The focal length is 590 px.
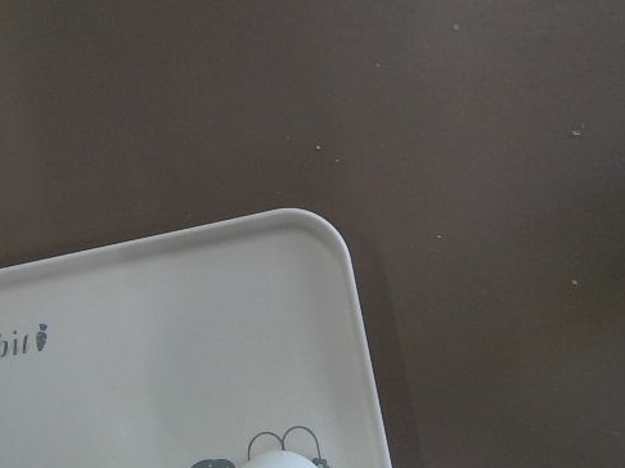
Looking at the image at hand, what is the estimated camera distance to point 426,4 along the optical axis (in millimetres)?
328

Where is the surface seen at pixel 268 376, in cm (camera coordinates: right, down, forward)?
(-2.5, 8.1, 33.5)

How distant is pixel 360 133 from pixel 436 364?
0.438ft

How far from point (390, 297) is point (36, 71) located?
25.2 centimetres

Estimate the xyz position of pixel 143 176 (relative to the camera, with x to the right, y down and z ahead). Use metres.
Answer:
(-0.100, -0.034, 0.349)

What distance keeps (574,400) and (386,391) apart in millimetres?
97

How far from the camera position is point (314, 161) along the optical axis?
33.5cm

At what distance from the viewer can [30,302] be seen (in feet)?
1.169

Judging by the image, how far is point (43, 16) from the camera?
35.9cm

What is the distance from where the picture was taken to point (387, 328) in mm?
328

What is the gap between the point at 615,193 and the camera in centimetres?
31.4

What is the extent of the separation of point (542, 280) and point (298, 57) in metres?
0.179

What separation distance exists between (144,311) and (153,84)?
0.440ft

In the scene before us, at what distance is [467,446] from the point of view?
0.321 meters

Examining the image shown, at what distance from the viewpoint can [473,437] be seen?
0.321m

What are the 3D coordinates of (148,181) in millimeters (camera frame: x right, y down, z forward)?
(-97, -31, 348)

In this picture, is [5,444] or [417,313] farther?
[5,444]

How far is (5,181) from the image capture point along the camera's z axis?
361mm
